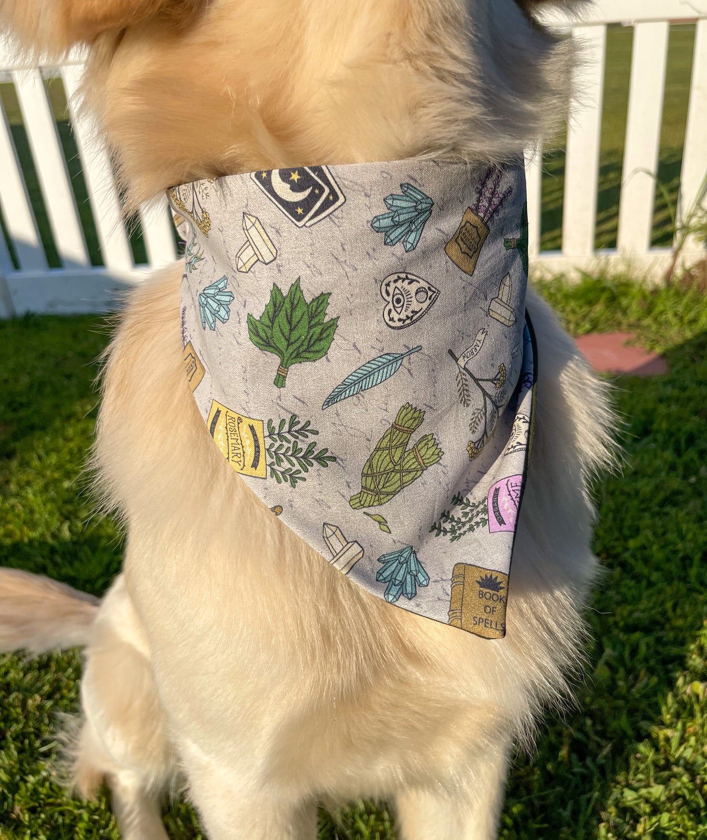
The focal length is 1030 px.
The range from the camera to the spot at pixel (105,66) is 18.8 in.
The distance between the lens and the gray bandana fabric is 19.5 in.
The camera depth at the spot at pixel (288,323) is 19.0 in.
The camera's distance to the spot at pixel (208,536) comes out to 20.2 in.
